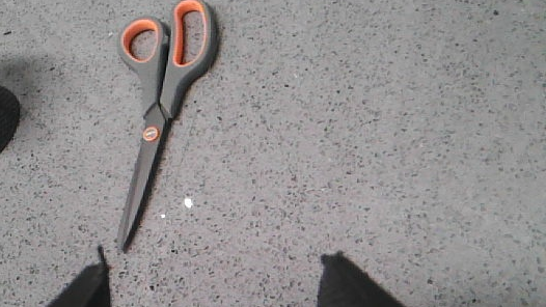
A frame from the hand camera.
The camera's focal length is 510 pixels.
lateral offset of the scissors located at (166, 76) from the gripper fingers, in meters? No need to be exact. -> 0.03 meters to the left, roughly.
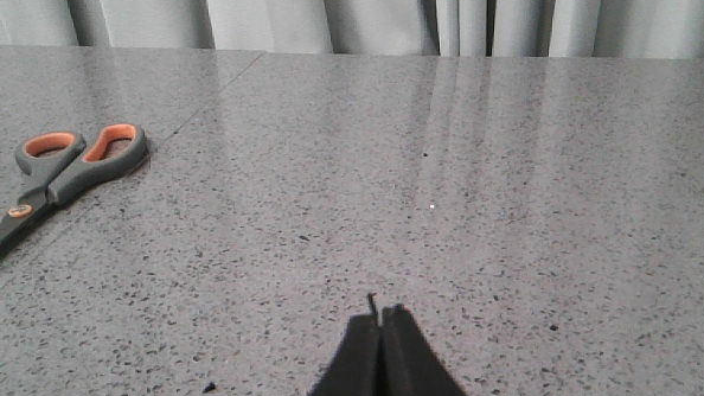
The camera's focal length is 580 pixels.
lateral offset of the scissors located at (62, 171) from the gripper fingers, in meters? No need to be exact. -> 0.19 meters to the left, roughly.
